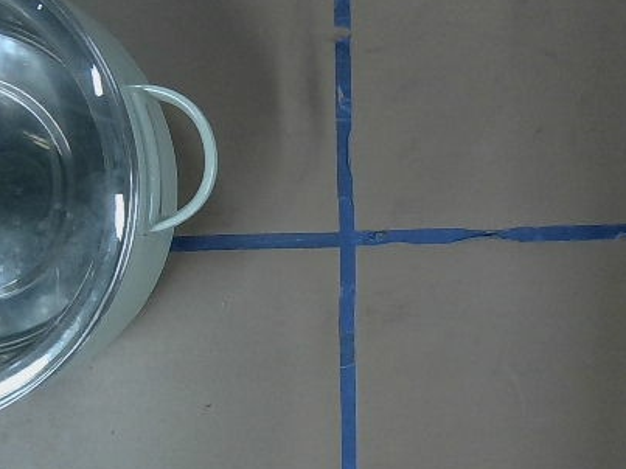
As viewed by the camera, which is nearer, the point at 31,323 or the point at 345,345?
the point at 31,323

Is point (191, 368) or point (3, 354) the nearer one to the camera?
point (3, 354)

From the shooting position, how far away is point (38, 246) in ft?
1.182

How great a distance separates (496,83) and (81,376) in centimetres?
32.9

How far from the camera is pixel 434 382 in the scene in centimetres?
47.9

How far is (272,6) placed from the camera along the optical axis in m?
0.462

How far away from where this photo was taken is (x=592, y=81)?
0.475 metres

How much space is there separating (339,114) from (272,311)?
0.440ft

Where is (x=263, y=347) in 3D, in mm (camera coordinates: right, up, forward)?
(-33, -74, 472)

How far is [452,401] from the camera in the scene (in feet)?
1.576

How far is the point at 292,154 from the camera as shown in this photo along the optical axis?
1.532ft

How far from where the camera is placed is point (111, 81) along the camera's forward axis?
331 millimetres

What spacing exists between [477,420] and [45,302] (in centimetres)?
28.8

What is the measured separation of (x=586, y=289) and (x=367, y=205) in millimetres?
151

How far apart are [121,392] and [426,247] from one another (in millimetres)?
221

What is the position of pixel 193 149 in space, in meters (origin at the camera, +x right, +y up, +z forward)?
(-0.077, 0.055, 0.464)

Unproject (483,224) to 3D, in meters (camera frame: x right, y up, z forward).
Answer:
(0.109, 0.006, 0.476)

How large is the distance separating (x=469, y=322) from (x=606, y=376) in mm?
96

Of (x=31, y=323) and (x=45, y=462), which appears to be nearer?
(x=31, y=323)

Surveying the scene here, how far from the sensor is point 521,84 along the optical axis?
1.552 feet

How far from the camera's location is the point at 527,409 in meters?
0.483
